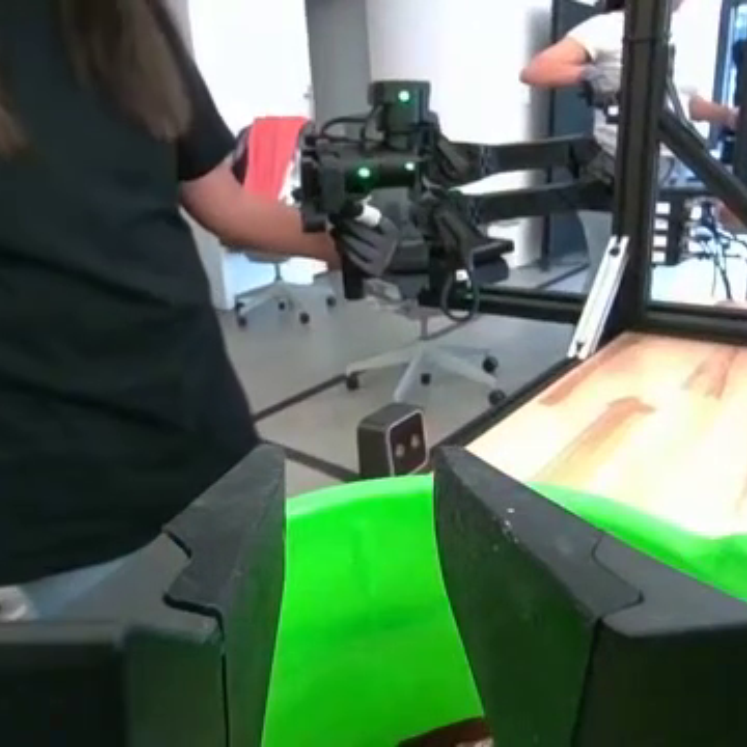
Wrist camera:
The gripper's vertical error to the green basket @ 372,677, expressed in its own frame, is 5 inches down.
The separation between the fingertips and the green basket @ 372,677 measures 6 inches.
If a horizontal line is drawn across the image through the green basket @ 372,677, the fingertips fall above it.
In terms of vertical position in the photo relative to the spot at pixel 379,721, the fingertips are further up.
